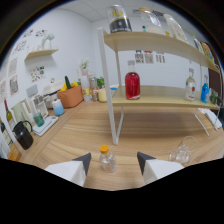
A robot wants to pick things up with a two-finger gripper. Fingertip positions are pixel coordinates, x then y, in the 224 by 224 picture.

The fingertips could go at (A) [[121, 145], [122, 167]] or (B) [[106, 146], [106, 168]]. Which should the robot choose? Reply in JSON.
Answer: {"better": "B", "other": "misses"}

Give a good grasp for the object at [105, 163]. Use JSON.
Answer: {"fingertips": [[101, 168], [113, 146]]}

